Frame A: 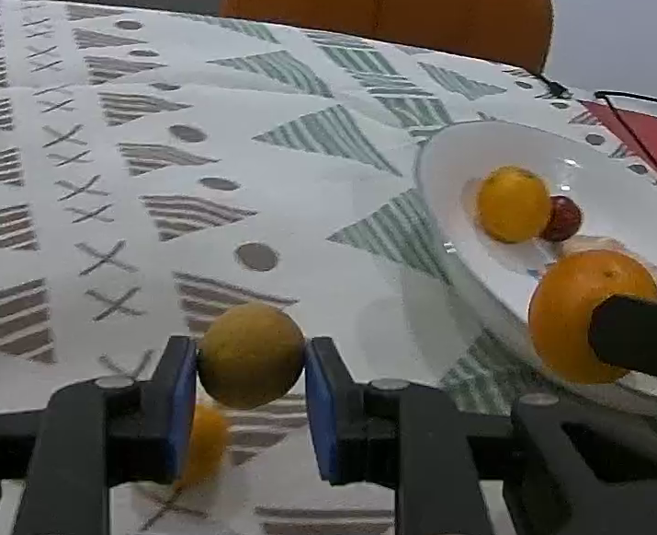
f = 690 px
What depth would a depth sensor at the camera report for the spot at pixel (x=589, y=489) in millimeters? 73
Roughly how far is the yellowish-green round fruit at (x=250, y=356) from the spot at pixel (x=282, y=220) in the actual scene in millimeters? 150
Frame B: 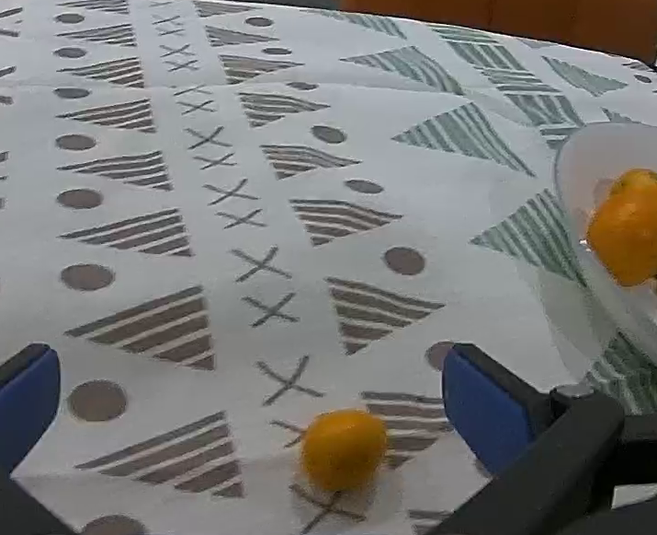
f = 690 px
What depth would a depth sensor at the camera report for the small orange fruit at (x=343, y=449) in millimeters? 191
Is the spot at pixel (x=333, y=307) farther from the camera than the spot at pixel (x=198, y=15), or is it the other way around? spot at pixel (x=198, y=15)
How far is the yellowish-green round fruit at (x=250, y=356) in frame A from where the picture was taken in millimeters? 149
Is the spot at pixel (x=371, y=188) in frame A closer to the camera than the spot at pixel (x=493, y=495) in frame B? Nope
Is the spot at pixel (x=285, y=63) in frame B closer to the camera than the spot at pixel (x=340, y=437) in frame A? Nope
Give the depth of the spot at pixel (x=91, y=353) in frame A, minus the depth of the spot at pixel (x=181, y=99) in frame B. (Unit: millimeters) -122
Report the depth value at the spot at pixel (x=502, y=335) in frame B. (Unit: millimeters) 260
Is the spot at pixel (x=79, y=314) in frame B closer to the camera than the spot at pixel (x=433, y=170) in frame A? Yep
